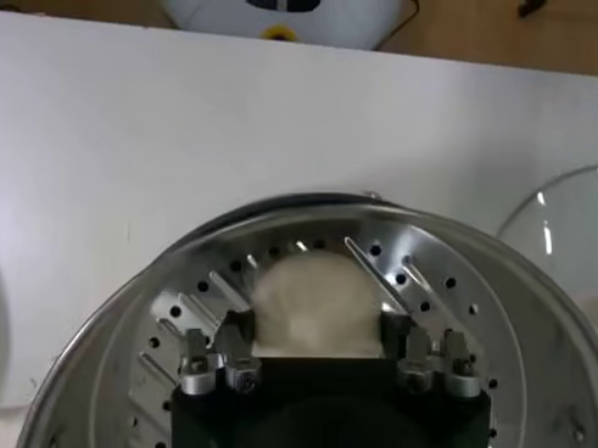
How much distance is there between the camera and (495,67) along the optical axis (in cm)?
39.8

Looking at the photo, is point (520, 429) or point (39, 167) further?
point (39, 167)

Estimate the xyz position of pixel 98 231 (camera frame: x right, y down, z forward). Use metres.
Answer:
(-0.188, 0.007, 0.371)

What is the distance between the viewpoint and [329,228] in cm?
25.2

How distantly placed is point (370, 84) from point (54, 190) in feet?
1.03

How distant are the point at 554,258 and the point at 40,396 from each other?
458 millimetres

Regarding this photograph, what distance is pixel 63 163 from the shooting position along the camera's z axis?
0.36m

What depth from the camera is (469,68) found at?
15.58 inches

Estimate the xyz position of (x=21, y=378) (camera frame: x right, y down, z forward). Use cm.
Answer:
(-26.7, 14.8, 37.9)

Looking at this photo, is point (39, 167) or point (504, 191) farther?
point (504, 191)

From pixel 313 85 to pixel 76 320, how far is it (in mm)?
319

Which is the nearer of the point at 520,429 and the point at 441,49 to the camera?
the point at 520,429

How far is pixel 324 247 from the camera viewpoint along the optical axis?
25.7 cm

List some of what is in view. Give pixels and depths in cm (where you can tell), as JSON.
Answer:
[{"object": "perforated tray", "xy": [440, 298], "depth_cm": 25.6}, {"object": "bun", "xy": [312, 304]}]

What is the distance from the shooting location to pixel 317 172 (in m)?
0.39

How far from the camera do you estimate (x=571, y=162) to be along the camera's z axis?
0.41m

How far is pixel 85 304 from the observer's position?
1.239ft

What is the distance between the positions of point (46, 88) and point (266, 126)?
197 mm
